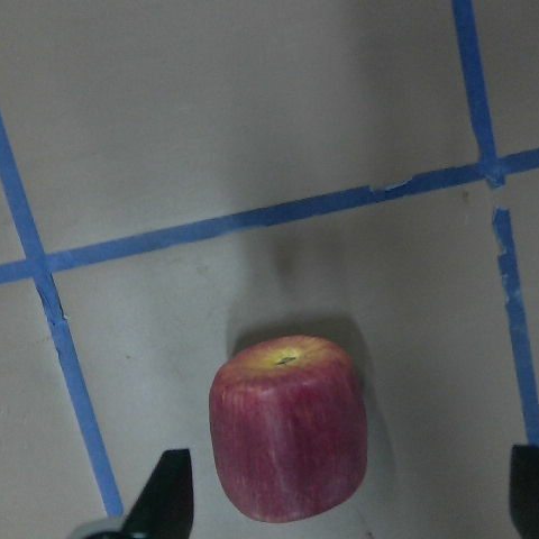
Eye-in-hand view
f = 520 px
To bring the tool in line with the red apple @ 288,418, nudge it left.
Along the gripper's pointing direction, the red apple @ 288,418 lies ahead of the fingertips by 5.1 cm.
